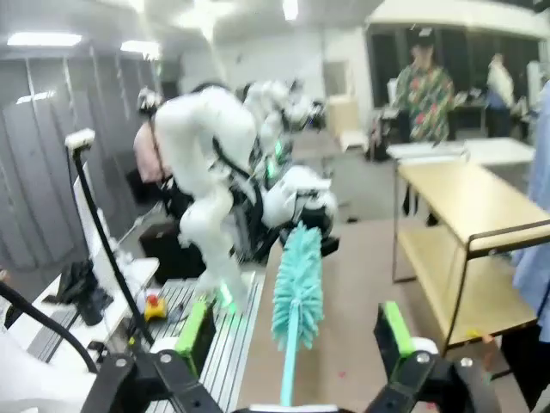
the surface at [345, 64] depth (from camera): 404 cm.
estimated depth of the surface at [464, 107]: 375 cm.
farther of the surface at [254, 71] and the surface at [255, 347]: The surface at [254, 71].
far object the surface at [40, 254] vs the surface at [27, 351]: The surface at [40, 254].
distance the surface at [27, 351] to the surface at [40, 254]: 216 cm.
